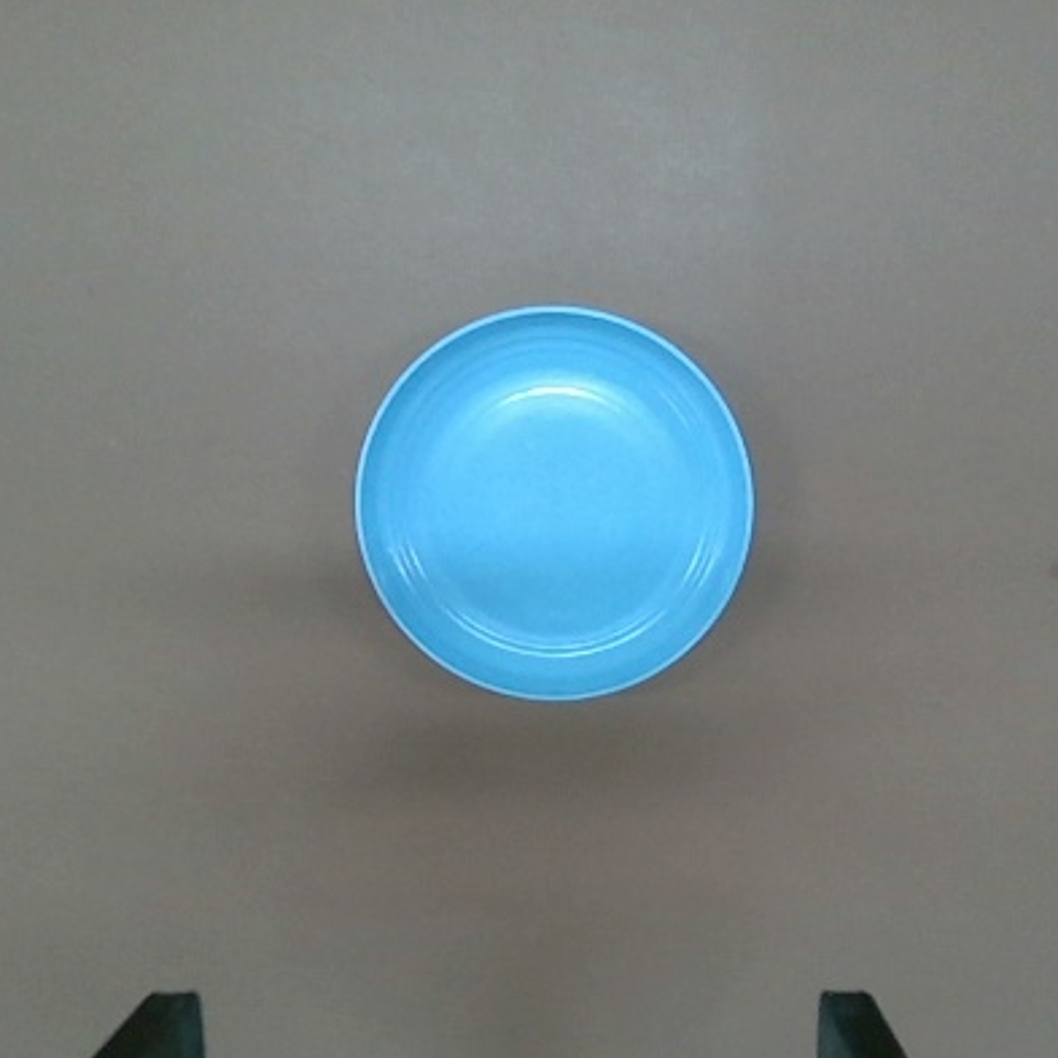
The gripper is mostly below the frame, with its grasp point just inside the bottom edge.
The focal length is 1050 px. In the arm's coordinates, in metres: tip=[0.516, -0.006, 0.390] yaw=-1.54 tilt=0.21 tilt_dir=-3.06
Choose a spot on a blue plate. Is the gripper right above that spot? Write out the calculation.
Blue plate: at (555, 502)
Going straight down, the gripper lands at: (549, 520)
Offset right in the image ≈ 0.004 m
Offset up in the image ≈ 0.010 m
Image right, in the arm's axes = (cos(yaw), sin(yaw)) = (cos(-1.54), sin(-1.54)) = (0.031, -1.000)
Image up, in the arm's axes = (-sin(yaw), cos(yaw)) = (1.000, 0.031)
Move = offset right × image right + offset up × image up = 0.004 × (0.031, -1.000) + 0.010 × (1.000, 0.031) = (0.010, -0.004) m
Target = tip + move = (0.516, -0.006) + (0.010, -0.004) = (0.526, -0.010) m
Distance to move = √(0.010² + (-0.004)²) = 0.011 m
Lined up (within 0.02 m)? 0.011 < 0.02, so yes
